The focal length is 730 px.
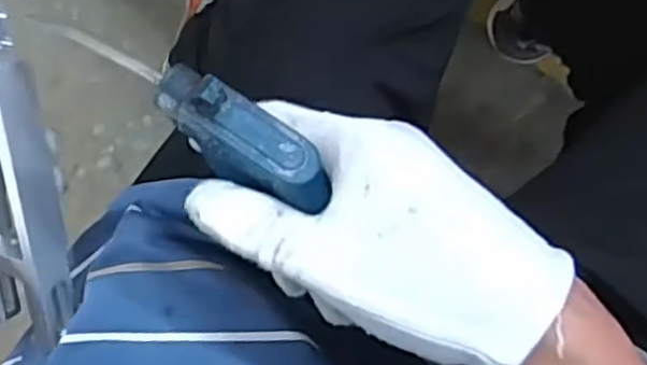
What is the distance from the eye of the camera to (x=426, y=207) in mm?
292

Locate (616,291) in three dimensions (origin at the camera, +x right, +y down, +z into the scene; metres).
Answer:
(0.154, 0.056, 0.442)

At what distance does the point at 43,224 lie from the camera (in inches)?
14.51

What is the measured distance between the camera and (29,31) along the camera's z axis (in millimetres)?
889

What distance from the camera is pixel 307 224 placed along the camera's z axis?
10.78 inches

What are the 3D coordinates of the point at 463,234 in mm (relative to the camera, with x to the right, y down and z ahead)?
(50, 18, 293)

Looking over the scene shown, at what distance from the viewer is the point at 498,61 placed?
0.940 metres

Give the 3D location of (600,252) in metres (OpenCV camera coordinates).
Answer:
(0.149, 0.036, 0.446)

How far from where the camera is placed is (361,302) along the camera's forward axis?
10.67 inches

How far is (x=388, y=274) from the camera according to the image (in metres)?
0.277

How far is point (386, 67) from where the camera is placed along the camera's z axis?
1.438 ft

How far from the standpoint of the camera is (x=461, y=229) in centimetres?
29.3
